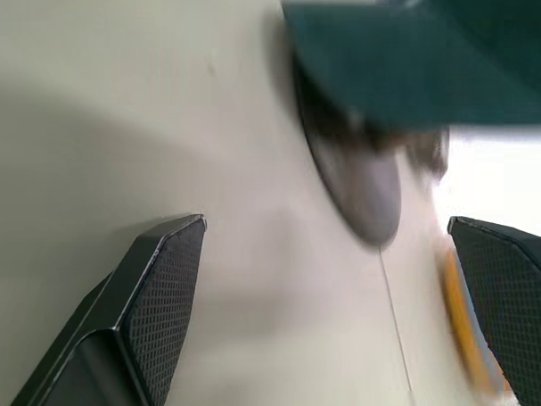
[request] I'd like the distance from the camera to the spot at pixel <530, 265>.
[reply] Roughly 6.5 cm
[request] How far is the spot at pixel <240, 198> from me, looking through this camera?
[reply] Roughly 13.2 cm
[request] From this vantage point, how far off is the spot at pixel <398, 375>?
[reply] Roughly 23.0 cm
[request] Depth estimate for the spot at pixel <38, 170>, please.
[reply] Roughly 7.6 cm
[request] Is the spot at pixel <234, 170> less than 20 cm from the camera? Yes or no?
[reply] Yes
